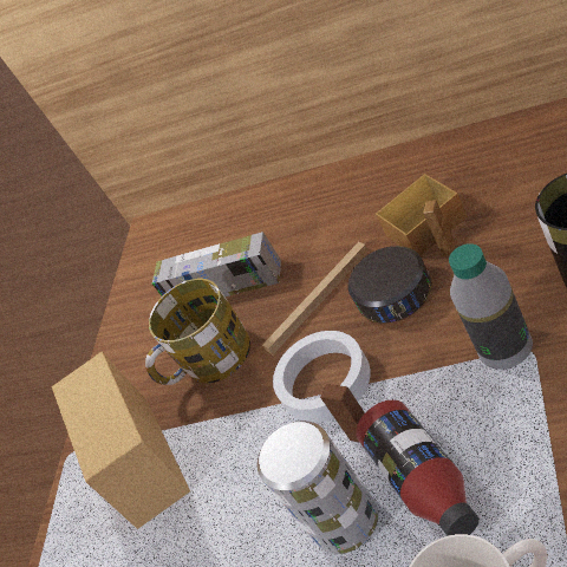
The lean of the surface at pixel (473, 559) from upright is 2°.
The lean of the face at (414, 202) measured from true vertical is 0°.
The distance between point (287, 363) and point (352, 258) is 158 mm.
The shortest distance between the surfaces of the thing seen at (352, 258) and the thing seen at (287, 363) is 36 mm.
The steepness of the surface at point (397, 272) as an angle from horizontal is 0°.
